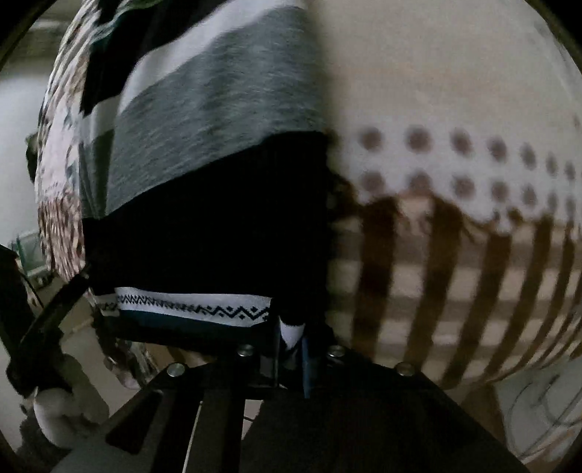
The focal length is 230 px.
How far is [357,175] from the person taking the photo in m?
0.104

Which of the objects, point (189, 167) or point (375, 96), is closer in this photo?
point (375, 96)

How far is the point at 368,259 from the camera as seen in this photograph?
0.112m

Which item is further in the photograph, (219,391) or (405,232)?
(405,232)

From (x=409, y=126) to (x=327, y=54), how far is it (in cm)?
5.8

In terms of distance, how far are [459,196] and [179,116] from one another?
0.178m

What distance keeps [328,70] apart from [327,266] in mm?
107

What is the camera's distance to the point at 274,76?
0.103 meters

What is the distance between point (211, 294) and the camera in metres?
0.143

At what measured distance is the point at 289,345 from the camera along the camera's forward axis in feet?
0.316

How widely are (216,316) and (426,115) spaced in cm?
17.6

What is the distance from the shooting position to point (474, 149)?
75 mm

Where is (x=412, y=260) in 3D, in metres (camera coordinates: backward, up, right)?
(-0.103, -0.012, 0.062)

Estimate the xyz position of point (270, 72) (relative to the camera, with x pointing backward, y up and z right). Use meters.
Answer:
(-0.103, 0.094, -0.012)

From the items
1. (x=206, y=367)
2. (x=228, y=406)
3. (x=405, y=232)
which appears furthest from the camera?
(x=405, y=232)

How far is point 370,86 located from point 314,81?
0.029 m

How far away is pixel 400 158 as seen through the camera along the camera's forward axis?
0.094 meters

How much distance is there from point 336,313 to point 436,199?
0.085 metres

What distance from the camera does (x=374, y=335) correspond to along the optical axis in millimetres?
120

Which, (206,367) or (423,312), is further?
(423,312)

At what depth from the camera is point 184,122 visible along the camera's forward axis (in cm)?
12.8

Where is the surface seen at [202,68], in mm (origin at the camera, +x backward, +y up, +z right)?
(-118, 120, -62)

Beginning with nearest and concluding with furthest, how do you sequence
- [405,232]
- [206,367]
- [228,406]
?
1. [228,406]
2. [206,367]
3. [405,232]
